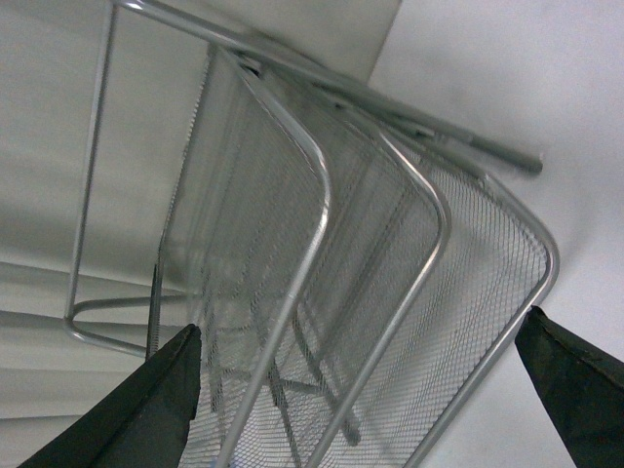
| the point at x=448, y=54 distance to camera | 36.6 centimeters |
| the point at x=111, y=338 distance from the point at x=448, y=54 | 41.2 centimeters |
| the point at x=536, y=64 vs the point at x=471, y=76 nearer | The point at x=536, y=64 |
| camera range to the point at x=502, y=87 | 29.9 centimeters |
